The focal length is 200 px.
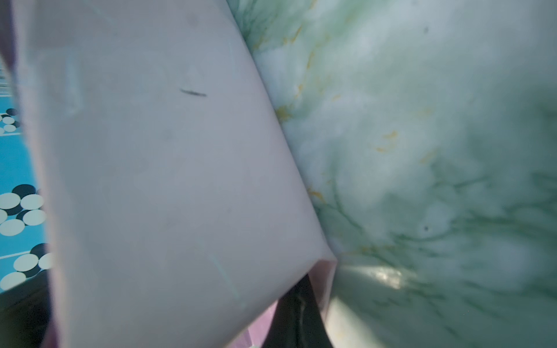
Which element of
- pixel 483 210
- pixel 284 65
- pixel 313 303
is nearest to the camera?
pixel 483 210

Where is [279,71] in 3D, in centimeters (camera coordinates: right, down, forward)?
(-0.7, -4.5, 9.6)

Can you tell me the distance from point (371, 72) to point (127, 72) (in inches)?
2.94

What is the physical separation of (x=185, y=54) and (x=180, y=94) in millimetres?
18

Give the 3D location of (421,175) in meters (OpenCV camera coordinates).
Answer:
(0.038, 0.002, 0.058)

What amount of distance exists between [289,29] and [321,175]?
6.4 centimetres

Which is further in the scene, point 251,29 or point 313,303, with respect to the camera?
point 251,29

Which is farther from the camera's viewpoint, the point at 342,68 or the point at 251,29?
the point at 251,29

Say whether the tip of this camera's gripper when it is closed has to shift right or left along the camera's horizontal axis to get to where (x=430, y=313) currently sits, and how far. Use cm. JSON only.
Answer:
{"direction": "right", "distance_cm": 4.4}

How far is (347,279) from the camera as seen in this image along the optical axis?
8.5 centimetres

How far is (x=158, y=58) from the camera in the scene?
0.064 meters

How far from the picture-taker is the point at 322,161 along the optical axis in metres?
0.085

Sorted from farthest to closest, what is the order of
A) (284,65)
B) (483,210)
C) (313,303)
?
(284,65)
(313,303)
(483,210)

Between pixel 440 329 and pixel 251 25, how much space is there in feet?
0.486

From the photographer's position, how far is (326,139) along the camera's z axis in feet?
0.267

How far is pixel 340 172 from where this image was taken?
0.259 feet

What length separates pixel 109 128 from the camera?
50mm

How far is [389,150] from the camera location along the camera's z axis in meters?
0.064

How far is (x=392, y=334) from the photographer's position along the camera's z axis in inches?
2.87

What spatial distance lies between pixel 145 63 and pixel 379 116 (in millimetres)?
76

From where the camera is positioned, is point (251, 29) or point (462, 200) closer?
point (462, 200)

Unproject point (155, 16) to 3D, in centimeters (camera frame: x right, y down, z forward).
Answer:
(-5.0, -5.1, 6.9)

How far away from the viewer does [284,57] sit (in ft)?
0.303

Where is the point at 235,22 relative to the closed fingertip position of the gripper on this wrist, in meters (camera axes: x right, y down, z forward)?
(-0.032, -0.128, 0.015)

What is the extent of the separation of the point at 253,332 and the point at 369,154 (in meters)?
0.175

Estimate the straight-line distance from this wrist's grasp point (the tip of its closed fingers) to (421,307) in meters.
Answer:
0.053
